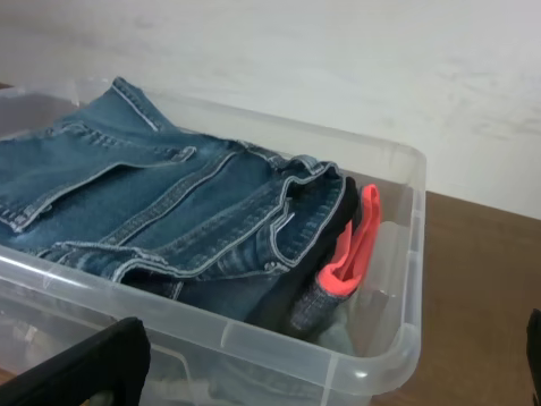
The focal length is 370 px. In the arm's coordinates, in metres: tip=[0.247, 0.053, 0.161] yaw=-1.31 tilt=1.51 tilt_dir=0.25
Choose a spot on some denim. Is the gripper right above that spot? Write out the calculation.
Denim: pixel (162, 208)
Where the gripper would land: below the picture
Error right in the picture: about -0.104 m
Error up in the picture: about 0.154 m
Picture right, in the arm's axes = (cos(yaw), sin(yaw)) = (cos(-1.31), sin(-1.31)) = (0.258, -0.966)
Picture up, in the arm's axes = (-sin(yaw), cos(yaw)) = (0.966, 0.258)
Move = error right * picture right + error up * picture up = -0.104 * (0.258, -0.966) + 0.154 * (0.966, 0.258) = (0.122, 0.140) m
Goal = tip + move = (0.247, 0.053) + (0.122, 0.140) = (0.369, 0.193) m
Length of the move = sqrt(0.122^2 + 0.140^2) = 0.186 m
Lined up (within 0.02 m)? 0.186 >= 0.02, so no
